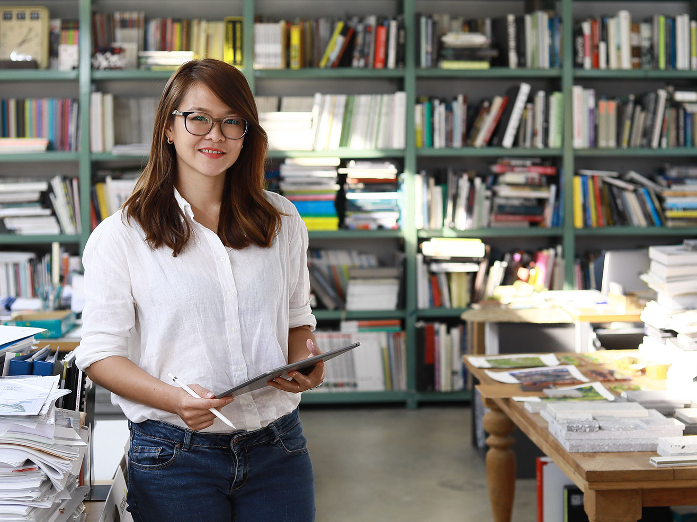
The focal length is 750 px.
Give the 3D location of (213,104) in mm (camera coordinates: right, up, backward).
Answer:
(-240, 279, -1340)

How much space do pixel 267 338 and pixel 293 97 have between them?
131 inches

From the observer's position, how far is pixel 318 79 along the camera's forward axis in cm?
457

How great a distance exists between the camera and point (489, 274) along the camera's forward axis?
441 centimetres

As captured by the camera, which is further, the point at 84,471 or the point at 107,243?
the point at 84,471

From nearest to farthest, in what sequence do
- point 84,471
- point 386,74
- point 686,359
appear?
point 84,471 → point 686,359 → point 386,74

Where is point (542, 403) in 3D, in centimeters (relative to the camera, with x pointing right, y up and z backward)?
(53, -39, -205)

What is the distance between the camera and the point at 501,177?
172 inches

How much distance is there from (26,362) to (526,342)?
8.13ft

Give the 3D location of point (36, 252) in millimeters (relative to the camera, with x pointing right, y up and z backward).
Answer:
(-1864, 51, -4496)

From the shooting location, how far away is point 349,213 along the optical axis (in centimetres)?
432

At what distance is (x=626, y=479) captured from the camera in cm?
157

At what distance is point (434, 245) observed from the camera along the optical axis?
14.0 ft

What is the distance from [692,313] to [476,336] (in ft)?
3.68

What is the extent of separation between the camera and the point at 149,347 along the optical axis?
1312 mm

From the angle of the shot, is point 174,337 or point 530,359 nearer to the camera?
point 174,337

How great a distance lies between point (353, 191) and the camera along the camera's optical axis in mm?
4316

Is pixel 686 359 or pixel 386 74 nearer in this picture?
pixel 686 359

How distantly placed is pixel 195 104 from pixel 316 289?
3101 millimetres

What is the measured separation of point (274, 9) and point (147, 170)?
11.4 feet

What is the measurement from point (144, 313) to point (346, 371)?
311cm

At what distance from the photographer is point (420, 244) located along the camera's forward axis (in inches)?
178

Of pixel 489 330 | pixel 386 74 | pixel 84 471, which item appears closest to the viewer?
pixel 84 471
